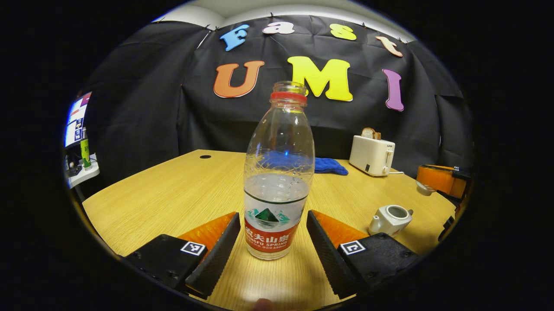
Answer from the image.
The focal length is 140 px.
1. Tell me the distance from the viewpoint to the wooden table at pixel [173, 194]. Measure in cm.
23.8 centimeters
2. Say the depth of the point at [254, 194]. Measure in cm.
10.6 centimeters
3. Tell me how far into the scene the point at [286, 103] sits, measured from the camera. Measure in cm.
10.0 centimeters
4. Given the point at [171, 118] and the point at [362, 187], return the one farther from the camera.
The point at [171, 118]
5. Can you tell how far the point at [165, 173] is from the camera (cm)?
33.5 centimeters
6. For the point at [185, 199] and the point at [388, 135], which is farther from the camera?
The point at [388, 135]
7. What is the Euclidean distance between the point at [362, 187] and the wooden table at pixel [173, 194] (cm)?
49.2 centimeters
